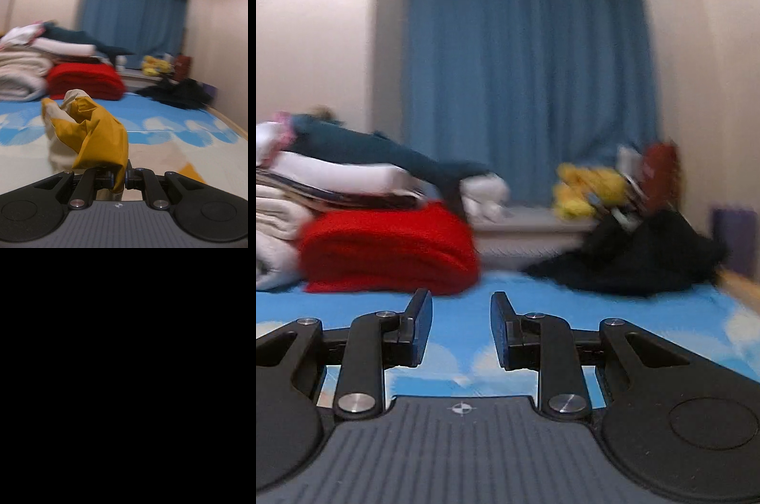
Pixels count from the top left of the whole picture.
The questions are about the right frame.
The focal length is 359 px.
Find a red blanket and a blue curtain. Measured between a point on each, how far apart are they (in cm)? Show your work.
Red blanket: pixel (389, 247), depth ≈ 104.4 cm
Blue curtain: pixel (528, 75), depth ≈ 210.6 cm
Difference in the image plane ≈ 115.2 cm
Depth difference = 210.6 − 104.4 = 106.2 cm
Straight-line distance = √(difference in the image plane² + depth difference²) = √(115.2² + 106.2²) = 156.7 cm
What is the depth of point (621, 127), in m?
2.100
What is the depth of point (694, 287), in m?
0.924
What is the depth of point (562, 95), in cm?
210.0
